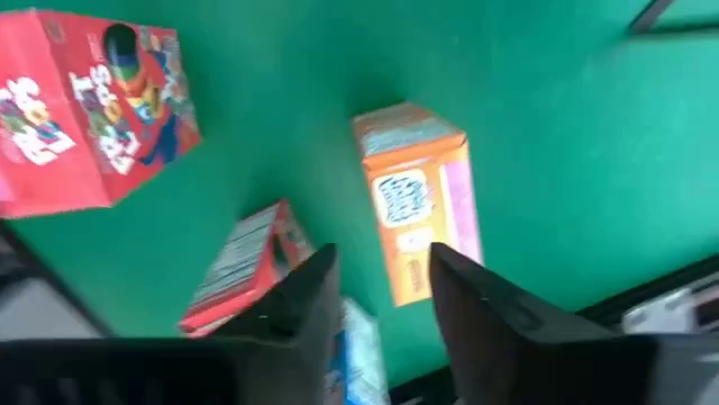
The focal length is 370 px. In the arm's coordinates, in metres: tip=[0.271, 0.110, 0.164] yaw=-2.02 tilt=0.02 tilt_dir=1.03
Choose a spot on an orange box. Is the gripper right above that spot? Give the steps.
Orange box: pixel (412, 146)
Going straight down, the gripper lands at: (387, 209)
Error right in the picture: about 0.010 m
Error up in the picture: about 0.026 m
Picture right, in the arm's axes = (cos(yaw), sin(yaw)) = (cos(-2.02), sin(-2.02)) = (-0.434, -0.901)
Picture up, in the arm's axes = (-sin(yaw), cos(yaw)) = (0.901, -0.434)
Move = error right * picture right + error up * picture up = 0.010 * (-0.434, -0.901) + 0.026 * (0.901, -0.434) = (0.019, -0.020) m
Goal = tip + move = (0.271, 0.110) + (0.019, -0.020) = (0.290, 0.090) m
Distance to move = sqrt(0.019^2 + (-0.020)^2) = 0.028 m
Lined up (within 0.02 m)? 0.028 >= 0.02, so no
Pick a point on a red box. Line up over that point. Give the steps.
Red box: pixel (98, 125)
Going straight down, the gripper lands at: (387, 209)
Error right in the picture: about -0.115 m
Error up in the picture: about 0.033 m
Picture right, in the arm's axes = (cos(yaw), sin(yaw)) = (cos(-2.02), sin(-2.02)) = (-0.434, -0.901)
Picture up, in the arm's axes = (-sin(yaw), cos(yaw)) = (0.901, -0.434)
Move = error right * picture right + error up * picture up = -0.115 * (-0.434, -0.901) + 0.033 * (0.901, -0.434) = (0.080, 0.089) m
Goal = tip + move = (0.271, 0.110) + (0.080, 0.089) = (0.351, 0.199) m
Distance to move = sqrt(0.080^2 + 0.089^2) = 0.120 m
Lined up already (within 0.02 m)? 0.120 >= 0.02, so no
